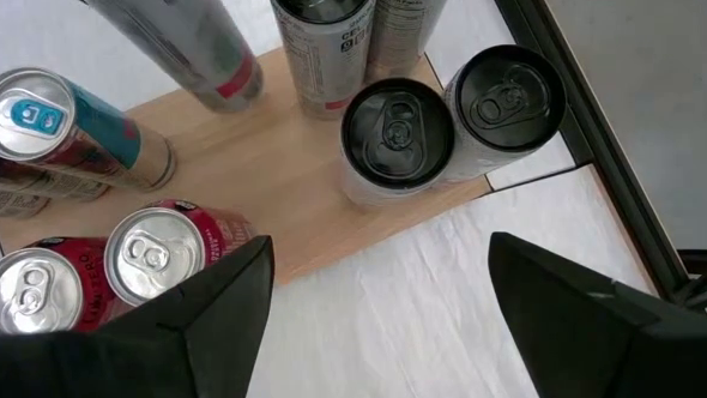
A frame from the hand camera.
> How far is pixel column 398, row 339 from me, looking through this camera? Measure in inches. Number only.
14.3
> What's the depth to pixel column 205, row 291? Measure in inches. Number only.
2.8
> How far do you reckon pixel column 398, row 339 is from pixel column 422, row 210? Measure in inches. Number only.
5.0
